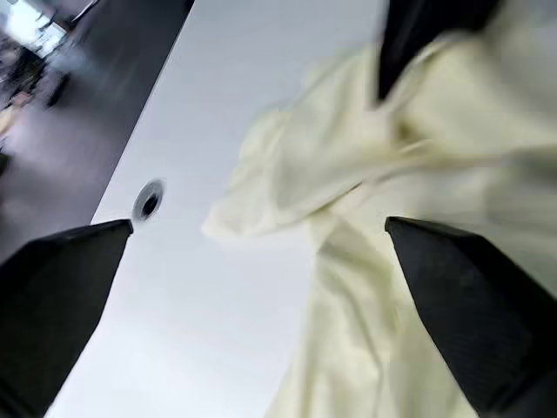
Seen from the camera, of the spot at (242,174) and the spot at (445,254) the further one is the spot at (242,174).
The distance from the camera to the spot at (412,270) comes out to 8.4 cm.
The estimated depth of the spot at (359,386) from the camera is 14.3 cm.
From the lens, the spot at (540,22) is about 13.9 cm away.
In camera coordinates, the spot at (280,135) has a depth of 24.4 cm.
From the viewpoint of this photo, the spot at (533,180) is 12.1 cm away.
